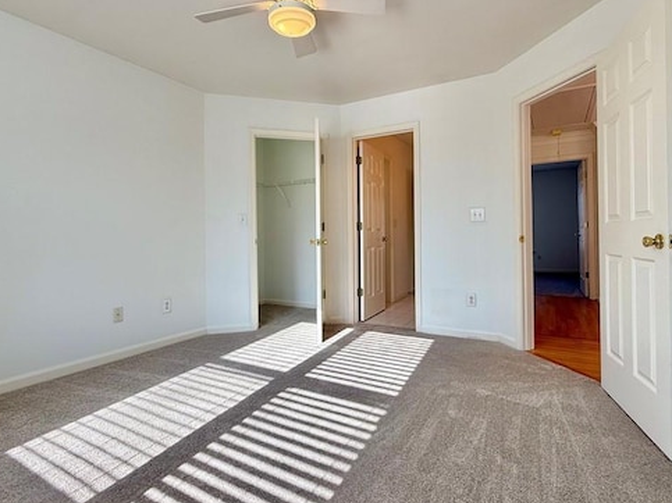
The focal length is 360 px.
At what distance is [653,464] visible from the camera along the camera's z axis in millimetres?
1387

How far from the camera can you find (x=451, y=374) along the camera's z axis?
2.41 m

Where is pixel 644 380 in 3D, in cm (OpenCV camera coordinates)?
(142, 59, 158)

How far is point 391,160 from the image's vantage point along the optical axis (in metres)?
4.91

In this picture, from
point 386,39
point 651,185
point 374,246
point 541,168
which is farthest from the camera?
point 541,168

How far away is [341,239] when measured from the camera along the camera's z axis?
3.92 meters

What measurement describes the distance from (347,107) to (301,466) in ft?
11.0

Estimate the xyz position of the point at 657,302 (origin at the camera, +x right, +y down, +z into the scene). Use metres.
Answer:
(1.36, 0.21, 1.44)

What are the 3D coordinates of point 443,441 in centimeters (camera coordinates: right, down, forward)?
(49, 85, 165)

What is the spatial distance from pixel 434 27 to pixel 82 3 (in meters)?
2.15

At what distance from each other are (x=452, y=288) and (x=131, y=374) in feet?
8.60

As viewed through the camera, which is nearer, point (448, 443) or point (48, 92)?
point (448, 443)

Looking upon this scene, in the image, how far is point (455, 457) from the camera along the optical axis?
1.52m

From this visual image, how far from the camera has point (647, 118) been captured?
1476mm

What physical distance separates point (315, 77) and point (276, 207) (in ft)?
7.40

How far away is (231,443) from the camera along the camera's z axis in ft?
5.66

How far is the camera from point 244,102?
3.63 m

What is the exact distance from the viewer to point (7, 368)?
2.44 meters

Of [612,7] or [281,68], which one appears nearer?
[612,7]

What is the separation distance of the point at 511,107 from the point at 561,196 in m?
6.18

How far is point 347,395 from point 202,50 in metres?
2.64

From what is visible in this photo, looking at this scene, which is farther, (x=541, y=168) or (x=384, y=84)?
(x=541, y=168)

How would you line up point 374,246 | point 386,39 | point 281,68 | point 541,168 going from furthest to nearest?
point 541,168
point 374,246
point 281,68
point 386,39
